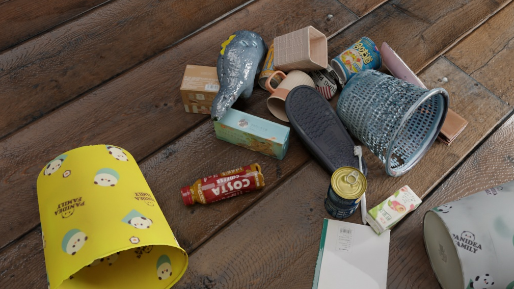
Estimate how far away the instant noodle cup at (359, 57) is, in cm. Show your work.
Endpoints: (336, 74), (377, 48)
Actual span ≈ 12.7 cm
Span in pixels = √((377 - 336)² + (74 - 48)²) = 49 px
Focal length ≈ 470 px
Distance = focal length × actual span / span in pixels = 470 × 12.7 / 49 = 121.8 cm
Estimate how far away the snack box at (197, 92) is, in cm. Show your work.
Endpoints: (199, 65), (199, 114)
Actual span ≈ 11.7 cm
Span in pixels = 114 - 65 = 49 px
Distance = focal length × actual span / span in pixels = 470 × 11.7 / 49 = 112.2 cm
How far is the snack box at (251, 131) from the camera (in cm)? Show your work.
Endpoints: (214, 121), (288, 146)
Actual span ≈ 18.2 cm
Span in pixels = √((288 - 214)² + (146 - 121)²) = 78 px
Distance = focal length × actual span / span in pixels = 470 × 18.2 / 78 = 109.7 cm
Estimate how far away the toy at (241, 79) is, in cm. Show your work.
Endpoints: (249, 30), (217, 120)
Actual span ≈ 22.7 cm
Span in pixels = √((249 - 217)² + (120 - 30)²) = 96 px
Distance = focal length × actual span / span in pixels = 470 × 22.7 / 96 = 111.1 cm
